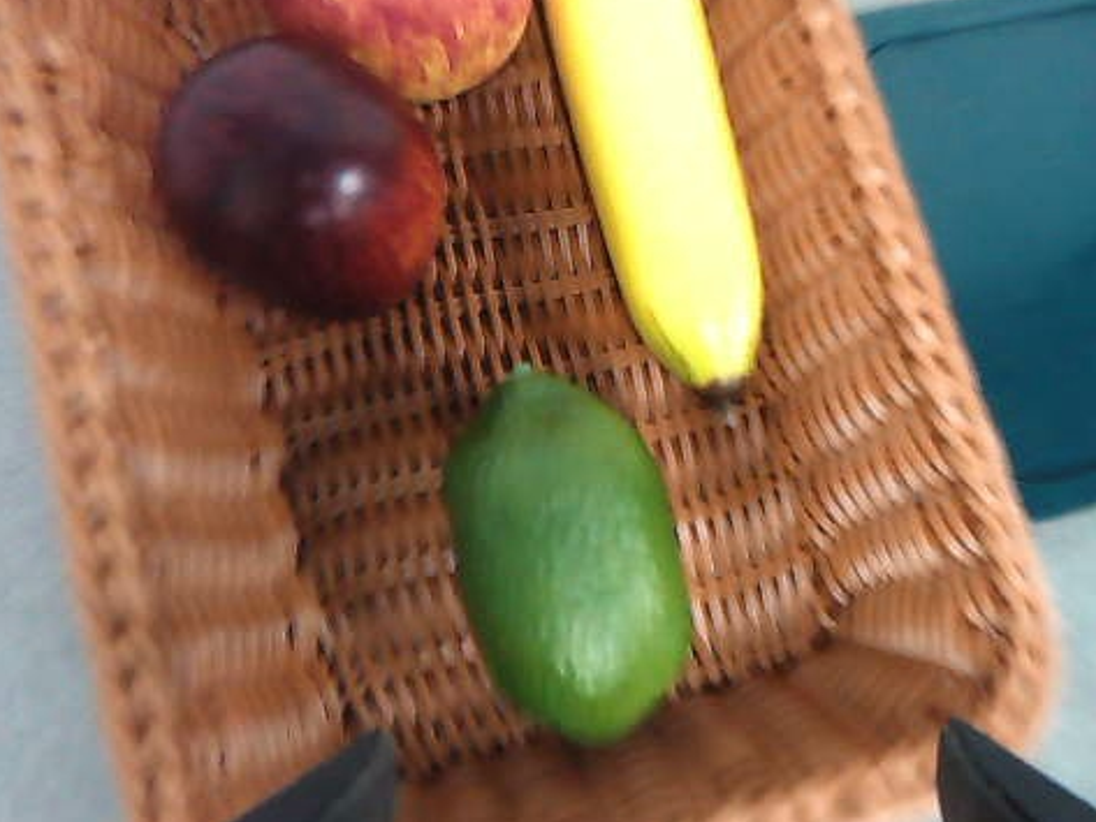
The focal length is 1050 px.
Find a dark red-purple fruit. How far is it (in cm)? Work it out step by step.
Position in the image: (300, 179)
Opposite edges: (239, 282), (364, 73)
Apparent size = sqrt((364 - 239)**2 + (282 - 73)**2) = 244 px
Physical size ~ 5.4 cm
Distance = focal length * physical size / apparent size = 1050 * 5.4 / 244 = 23.2 cm
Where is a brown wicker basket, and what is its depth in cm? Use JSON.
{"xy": [249, 450], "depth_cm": 26.2}
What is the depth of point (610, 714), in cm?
22.9
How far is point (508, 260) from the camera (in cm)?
29.1
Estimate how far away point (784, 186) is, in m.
0.28
